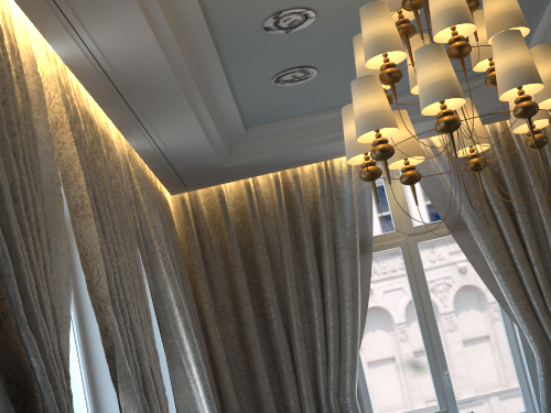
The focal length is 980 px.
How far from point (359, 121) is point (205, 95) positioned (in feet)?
10.5

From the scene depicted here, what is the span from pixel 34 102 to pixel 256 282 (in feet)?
16.5

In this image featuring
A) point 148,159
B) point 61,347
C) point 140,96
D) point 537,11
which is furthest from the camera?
point 148,159

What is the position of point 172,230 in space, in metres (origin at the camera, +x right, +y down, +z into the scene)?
(-1.10, 0.26, 10.46)

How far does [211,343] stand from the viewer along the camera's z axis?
1068 cm

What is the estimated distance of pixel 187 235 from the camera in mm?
11021

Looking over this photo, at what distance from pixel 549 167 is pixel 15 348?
7769mm

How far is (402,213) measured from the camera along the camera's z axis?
11348mm

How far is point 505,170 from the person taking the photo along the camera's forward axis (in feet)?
35.8

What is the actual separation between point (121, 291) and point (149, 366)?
0.63 meters

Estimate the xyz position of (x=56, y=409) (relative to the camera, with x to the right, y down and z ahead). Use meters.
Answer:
(-1.09, 1.01, 4.86)

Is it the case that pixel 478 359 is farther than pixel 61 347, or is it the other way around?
pixel 478 359

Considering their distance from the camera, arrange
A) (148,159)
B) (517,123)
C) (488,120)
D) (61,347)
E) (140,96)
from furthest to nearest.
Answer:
(488,120), (148,159), (140,96), (517,123), (61,347)

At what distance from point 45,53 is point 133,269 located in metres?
1.91

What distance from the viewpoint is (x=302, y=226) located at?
35.9 ft

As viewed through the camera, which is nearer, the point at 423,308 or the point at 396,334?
the point at 423,308

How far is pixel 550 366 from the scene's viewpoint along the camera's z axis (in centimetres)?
1028

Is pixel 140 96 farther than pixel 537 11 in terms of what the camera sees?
No

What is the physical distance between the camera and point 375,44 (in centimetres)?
582

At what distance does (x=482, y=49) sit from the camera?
6.30m

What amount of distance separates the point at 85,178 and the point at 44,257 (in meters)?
1.77

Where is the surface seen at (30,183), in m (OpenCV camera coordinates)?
(-1.39, -0.13, 5.59)

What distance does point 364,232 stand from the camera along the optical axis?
11028 millimetres
